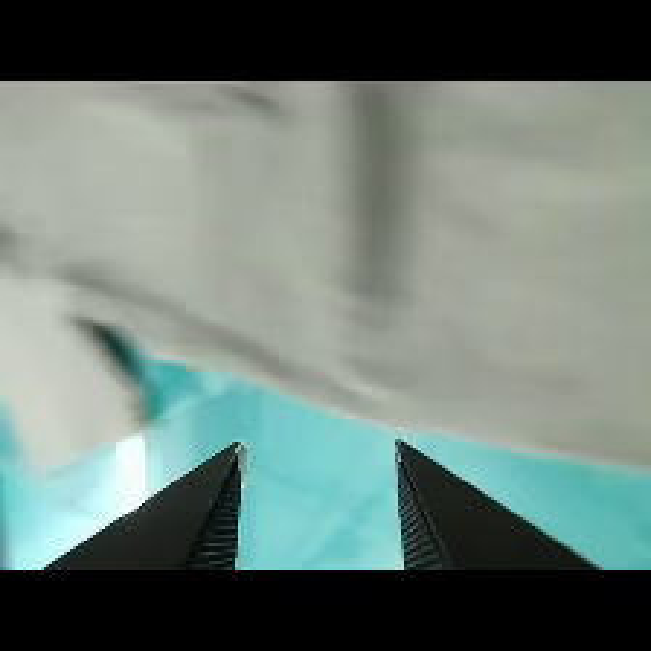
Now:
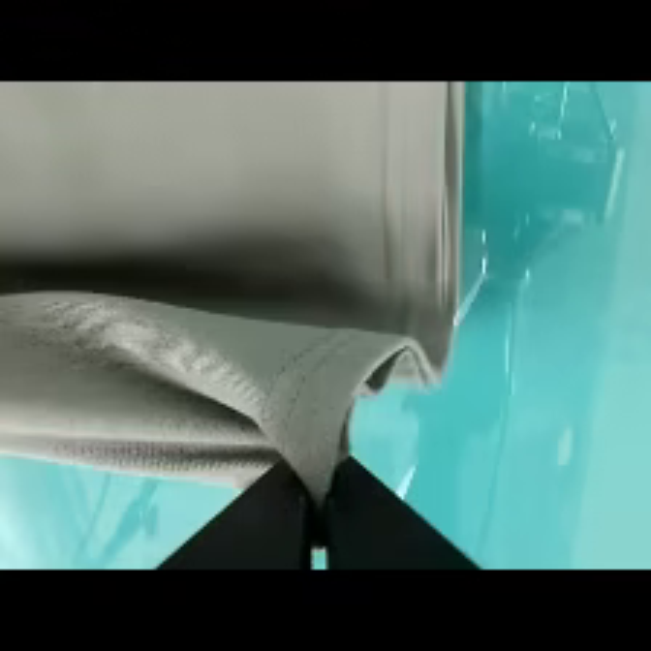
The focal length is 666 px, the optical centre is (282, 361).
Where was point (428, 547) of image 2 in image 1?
on the gripper
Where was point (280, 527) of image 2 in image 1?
on the gripper
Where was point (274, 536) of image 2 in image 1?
on the gripper
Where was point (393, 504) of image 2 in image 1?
on the gripper
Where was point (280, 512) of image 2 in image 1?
on the gripper
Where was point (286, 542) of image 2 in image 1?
on the gripper
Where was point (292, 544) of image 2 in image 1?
on the gripper
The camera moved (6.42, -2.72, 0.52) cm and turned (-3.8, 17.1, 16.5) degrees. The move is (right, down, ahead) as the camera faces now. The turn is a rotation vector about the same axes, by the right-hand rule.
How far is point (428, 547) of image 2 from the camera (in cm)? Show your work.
Match in image 1: it moves with the camera, so can't triangulate
Depth ≈ 11.2 cm
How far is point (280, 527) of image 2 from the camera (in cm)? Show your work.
Match in image 1: it moves with the camera, so can't triangulate
Depth ≈ 11.7 cm
